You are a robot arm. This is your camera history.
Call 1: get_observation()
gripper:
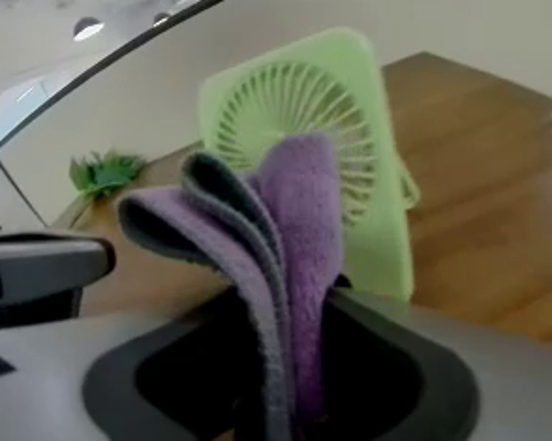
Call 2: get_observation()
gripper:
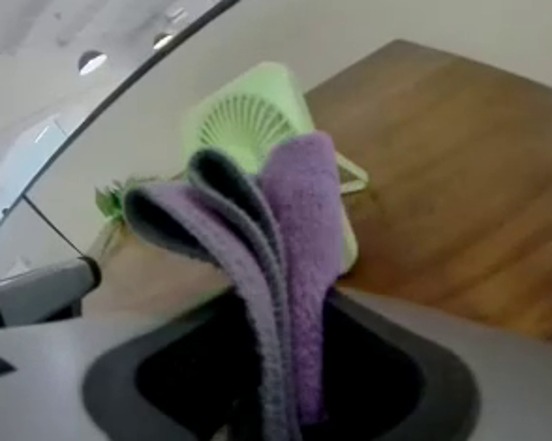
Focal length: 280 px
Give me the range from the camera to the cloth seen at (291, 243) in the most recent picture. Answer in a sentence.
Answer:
It's roughly 99mm from the lens.
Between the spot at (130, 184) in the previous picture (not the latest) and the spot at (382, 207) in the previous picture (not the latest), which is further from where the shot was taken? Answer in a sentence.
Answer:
I think the spot at (130, 184) in the previous picture (not the latest).
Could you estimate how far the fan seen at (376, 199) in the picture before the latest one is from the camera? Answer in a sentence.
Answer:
The depth is 134mm.
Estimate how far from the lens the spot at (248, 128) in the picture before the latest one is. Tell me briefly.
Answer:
About 152mm from the camera.
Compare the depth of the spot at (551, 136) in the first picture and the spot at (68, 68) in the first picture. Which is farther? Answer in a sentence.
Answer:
The spot at (68, 68) in the first picture is further away.
